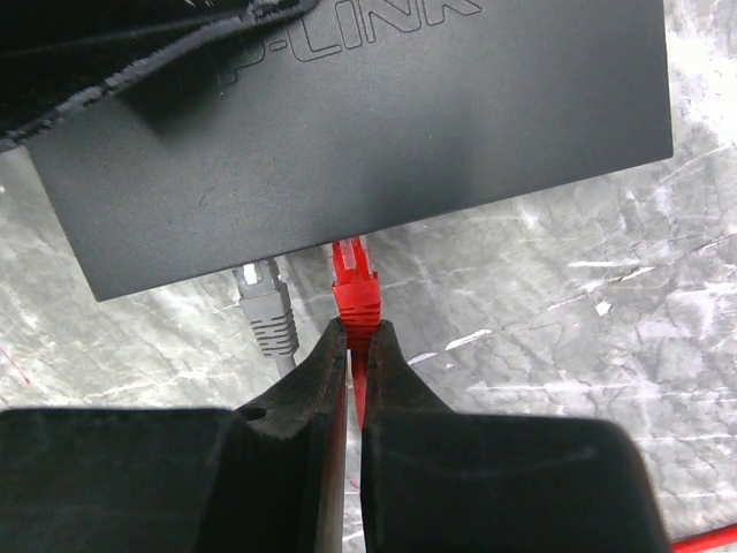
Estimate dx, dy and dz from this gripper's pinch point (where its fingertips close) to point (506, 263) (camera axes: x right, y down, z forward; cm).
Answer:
(5.1, -2.2, 1.2)

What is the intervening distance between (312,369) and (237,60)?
0.240 feet

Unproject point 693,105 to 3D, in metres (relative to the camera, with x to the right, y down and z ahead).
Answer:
(0.099, -0.053, 0.140)

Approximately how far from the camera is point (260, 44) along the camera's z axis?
10.4 cm

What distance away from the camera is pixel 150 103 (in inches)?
4.23

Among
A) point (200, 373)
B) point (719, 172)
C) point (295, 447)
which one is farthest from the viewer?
point (200, 373)

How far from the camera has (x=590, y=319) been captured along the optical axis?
17.0 cm

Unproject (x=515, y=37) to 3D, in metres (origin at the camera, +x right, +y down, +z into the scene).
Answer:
(0.032, -0.055, 0.104)

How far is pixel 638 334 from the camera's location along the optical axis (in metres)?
0.172

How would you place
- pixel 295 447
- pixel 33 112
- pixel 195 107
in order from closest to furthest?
pixel 295 447, pixel 33 112, pixel 195 107

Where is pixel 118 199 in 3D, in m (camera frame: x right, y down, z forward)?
(-0.066, -0.019, 0.115)

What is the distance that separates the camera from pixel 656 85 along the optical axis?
10.8 centimetres

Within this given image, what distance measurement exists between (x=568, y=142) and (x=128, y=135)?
0.108 metres

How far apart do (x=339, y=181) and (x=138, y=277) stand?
0.200ft

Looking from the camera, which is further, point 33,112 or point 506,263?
point 506,263

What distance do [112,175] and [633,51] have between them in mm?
130

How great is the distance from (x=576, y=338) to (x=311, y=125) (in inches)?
5.02

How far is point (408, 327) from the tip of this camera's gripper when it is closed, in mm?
29

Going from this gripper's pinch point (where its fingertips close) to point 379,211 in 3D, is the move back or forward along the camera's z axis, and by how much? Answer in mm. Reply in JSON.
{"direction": "back", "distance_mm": 34}

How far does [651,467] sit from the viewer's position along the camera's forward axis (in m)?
0.198

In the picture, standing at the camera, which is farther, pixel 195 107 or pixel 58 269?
pixel 58 269

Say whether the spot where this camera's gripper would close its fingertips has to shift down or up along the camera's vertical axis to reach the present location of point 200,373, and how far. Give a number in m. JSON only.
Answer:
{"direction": "down", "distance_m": 0.022}

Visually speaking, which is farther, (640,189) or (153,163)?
(640,189)

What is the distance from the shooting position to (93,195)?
11.5 centimetres

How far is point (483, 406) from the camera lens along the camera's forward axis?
0.612ft

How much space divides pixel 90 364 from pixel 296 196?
0.427 ft

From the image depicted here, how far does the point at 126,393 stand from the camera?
188 mm
